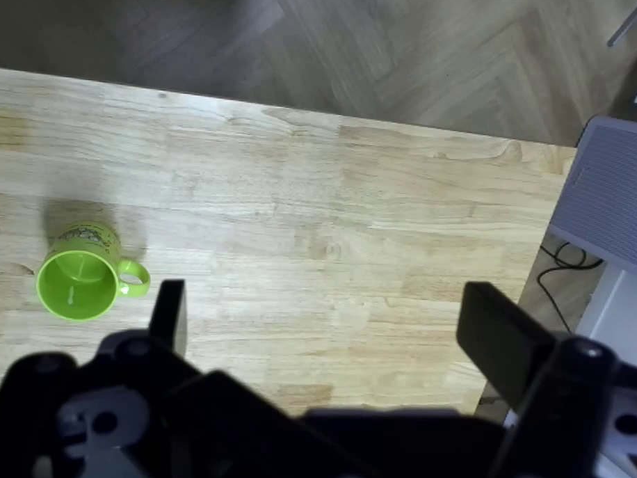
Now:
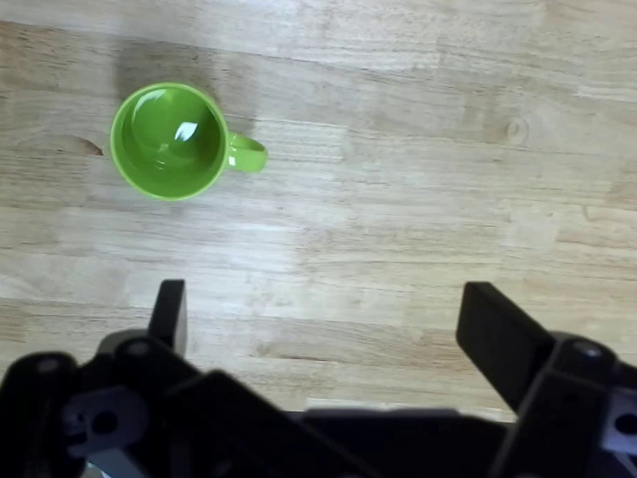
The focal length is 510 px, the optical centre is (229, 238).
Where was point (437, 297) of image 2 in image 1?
[287, 362]
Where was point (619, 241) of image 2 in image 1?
[413, 319]
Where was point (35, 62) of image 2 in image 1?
out of view
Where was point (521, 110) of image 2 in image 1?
[334, 237]
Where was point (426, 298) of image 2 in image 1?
[279, 363]
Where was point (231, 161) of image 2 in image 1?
[123, 289]
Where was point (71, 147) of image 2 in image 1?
[10, 270]
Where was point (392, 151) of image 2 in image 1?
[246, 266]
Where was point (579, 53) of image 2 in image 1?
[369, 201]
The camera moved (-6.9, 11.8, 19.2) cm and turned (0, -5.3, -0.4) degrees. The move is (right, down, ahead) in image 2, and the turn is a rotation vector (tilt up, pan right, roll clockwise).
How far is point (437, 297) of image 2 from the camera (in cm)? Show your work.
In image 1: (287, 362)
Lens distortion: small
Without the rotation = (287, 362) rotated by (0, 5.3, 0.4) degrees = (335, 364)
Disparity in x = 335 - 437 = -102 px
Pixels from centre = 335 - 229 = 106 px
Depth = (focal length · move right - pixels from centre · move ahead) / disparity = (510 · (-6.9) - 106 · 19.2) / (-102) = (-3519 - 2035.2) / (-102) = -5554.2 / (-102) = 54.5 cm
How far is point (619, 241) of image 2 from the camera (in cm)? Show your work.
In image 1: (413, 319)
Lens distortion: small
Without the rotation = (413, 319) rotated by (0, 5.3, 0.4) degrees = (468, 324)
Disparity in x = 468 - 619 = -151 px
Pixels from centre = 468 - 229 = 239 px
Depth = (focal length · move right - pixels from centre · move ahead) / disparity = (510 · (-6.9) - 239 · 19.2) / (-151) = (-3519 - 4588.8) / (-151) = -8107.8 / (-151) = 53.7 cm
